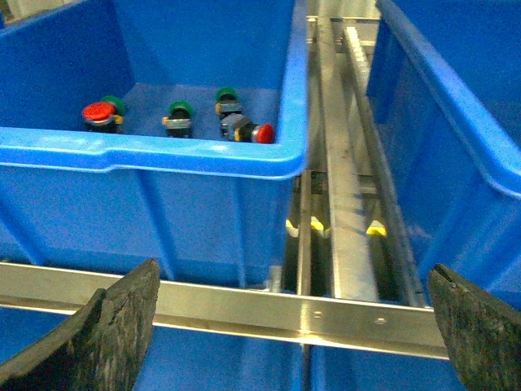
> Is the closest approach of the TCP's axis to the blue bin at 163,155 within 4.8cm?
no
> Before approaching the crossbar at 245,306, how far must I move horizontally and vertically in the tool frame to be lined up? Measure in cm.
left 2.1cm, down 15.3cm
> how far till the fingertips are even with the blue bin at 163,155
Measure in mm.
101mm
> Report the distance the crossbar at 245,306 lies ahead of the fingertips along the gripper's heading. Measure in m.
0.121m
